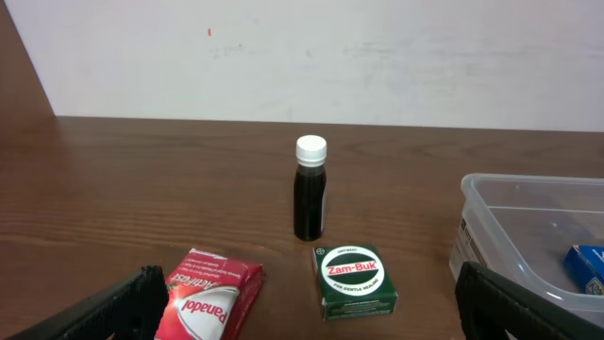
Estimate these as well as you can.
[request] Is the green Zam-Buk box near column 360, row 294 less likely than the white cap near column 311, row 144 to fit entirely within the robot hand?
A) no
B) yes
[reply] B
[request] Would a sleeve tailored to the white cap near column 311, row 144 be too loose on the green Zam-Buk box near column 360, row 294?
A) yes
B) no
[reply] B
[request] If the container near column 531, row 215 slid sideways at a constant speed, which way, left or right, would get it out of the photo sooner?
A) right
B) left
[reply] A
